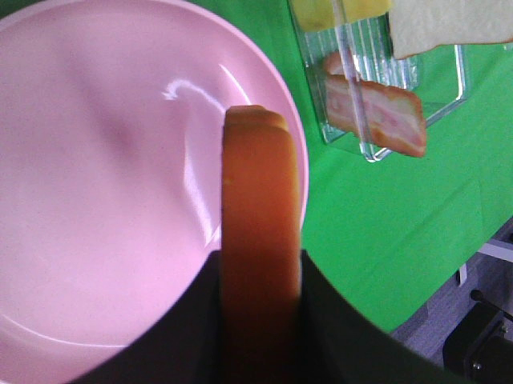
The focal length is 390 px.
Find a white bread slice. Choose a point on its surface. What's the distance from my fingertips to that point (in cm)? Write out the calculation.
Where the fingertips would meet: pixel (254, 278), depth ~ 12.1 cm
White bread slice: pixel (260, 268), depth ~ 8.6 cm
Ahead = object depth - fingertip depth = 8.6 - 12.1 = -3.5 cm
Right of the fingertips ~ 0.1 cm
Down from the fingertips ~ -1.1 cm
Total distance = sqrt(ahead**2 + right**2 + down**2) = sqrt((-3.5)**2 + 0.1**2 + (-1.1)**2) = 3.7 cm
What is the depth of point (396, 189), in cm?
38.1
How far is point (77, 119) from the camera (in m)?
0.20
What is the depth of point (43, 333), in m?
0.20
